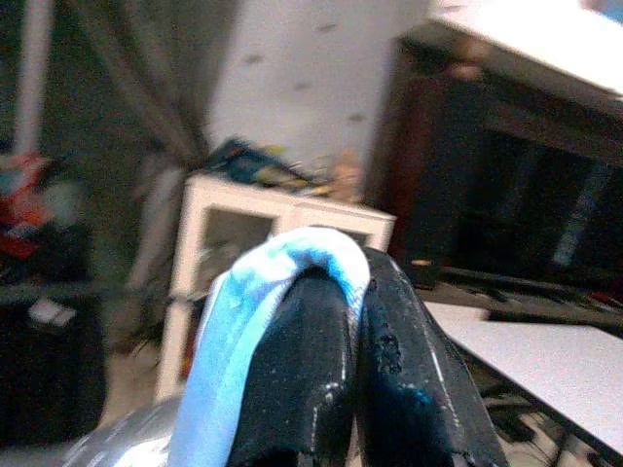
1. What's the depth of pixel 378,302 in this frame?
7.0cm
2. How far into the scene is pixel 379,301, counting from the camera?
7.0cm
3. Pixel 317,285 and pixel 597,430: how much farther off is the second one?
57.3cm
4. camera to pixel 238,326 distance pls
8.1cm
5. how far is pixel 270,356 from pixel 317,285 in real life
1.6cm
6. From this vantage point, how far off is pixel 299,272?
7.7cm
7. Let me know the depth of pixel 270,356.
6.2cm
